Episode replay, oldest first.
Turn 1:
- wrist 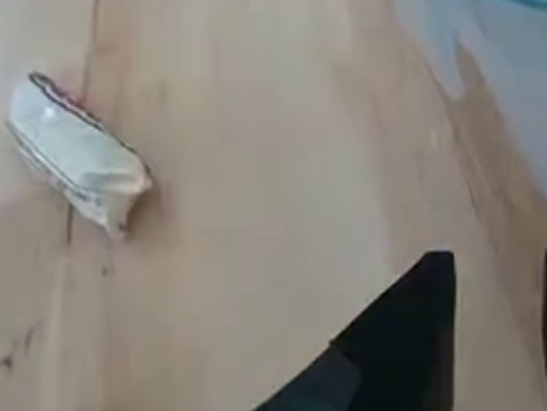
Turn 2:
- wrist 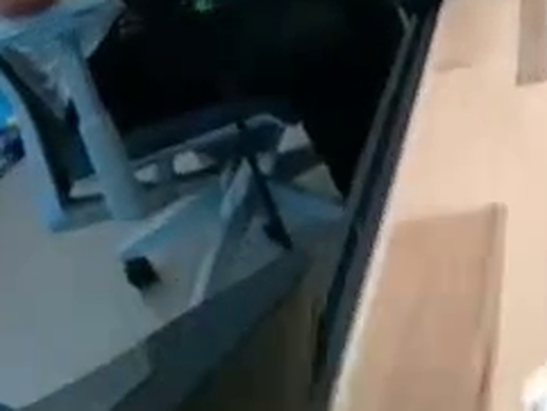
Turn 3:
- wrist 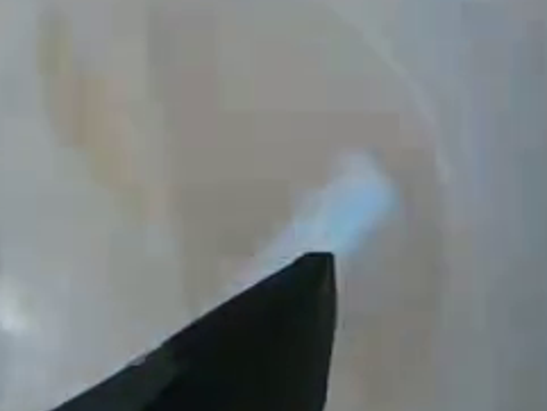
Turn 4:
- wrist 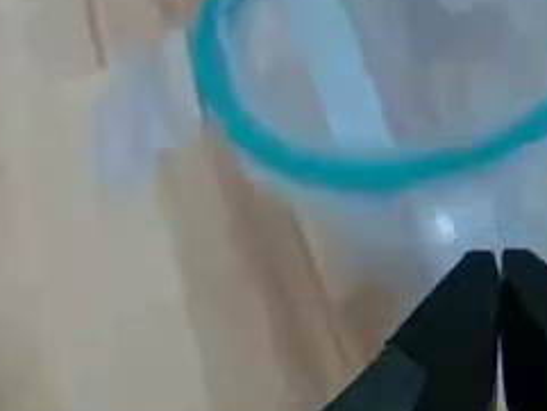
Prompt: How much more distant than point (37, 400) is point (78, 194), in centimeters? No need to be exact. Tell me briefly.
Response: Depth-wise, point (78, 194) exceeds point (37, 400) by 4cm.

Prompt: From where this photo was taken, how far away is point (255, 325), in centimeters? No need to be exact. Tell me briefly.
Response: The z-distance from the camera to point (255, 325) is 24cm.

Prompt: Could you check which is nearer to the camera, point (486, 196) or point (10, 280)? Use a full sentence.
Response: Measured from the camera, the closer of point (486, 196) and point (10, 280) is point (486, 196).

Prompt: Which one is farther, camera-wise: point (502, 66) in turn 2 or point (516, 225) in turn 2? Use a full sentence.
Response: When point (502, 66) in turn 2 and point (516, 225) in turn 2 are compared by camera distance, the farther is point (502, 66) in turn 2.

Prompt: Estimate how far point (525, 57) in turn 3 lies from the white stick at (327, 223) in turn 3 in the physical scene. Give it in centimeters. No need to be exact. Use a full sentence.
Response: A string stretched from the white stick at (327, 223) in turn 3 to point (525, 57) in turn 3 would measure 5cm.

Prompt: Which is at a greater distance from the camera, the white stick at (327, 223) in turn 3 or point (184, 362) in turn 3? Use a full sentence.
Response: Of the white stick at (327, 223) in turn 3 and point (184, 362) in turn 3, the one with the larger depth is the white stick at (327, 223) in turn 3.

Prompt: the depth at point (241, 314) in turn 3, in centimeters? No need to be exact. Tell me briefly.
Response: The camera depth at point (241, 314) in turn 3 is 9cm.

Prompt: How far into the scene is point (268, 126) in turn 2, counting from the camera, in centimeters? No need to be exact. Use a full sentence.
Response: The distance between the camera and point (268, 126) in turn 2 comes out to 120cm.

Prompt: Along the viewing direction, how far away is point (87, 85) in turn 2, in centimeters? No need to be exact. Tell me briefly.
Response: Point (87, 85) in turn 2 sits 112cm from the camera.

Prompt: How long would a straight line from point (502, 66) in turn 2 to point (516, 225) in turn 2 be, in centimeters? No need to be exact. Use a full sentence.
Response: From point (502, 66) in turn 2 to point (516, 225) in turn 2 it is 13cm.

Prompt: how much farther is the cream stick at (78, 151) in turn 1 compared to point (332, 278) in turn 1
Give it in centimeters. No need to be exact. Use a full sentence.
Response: The camera's distance to the cream stick at (78, 151) in turn 1 is greater than its distance to point (332, 278) in turn 1 by 4cm.

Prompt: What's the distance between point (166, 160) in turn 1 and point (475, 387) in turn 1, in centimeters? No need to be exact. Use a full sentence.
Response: In the real scene, point (166, 160) in turn 1 and point (475, 387) in turn 1 are separated by 11cm, point to point.

